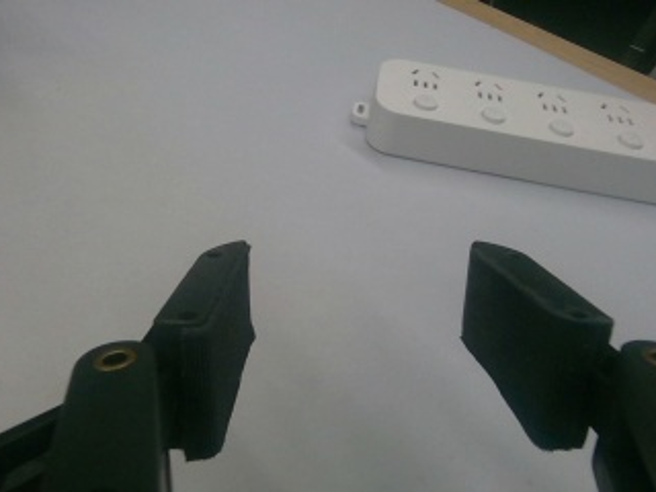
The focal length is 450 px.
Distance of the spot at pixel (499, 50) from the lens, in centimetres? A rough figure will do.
Approximately 40 cm.

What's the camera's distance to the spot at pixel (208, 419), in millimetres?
Looks like 71 mm.

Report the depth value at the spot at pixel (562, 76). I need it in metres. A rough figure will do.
Roughly 0.38 m from the viewpoint.

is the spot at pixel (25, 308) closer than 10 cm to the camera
No.

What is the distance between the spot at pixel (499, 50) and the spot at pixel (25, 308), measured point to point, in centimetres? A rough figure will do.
About 41 cm.

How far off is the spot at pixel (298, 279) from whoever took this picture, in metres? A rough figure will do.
Looks like 0.22 m.

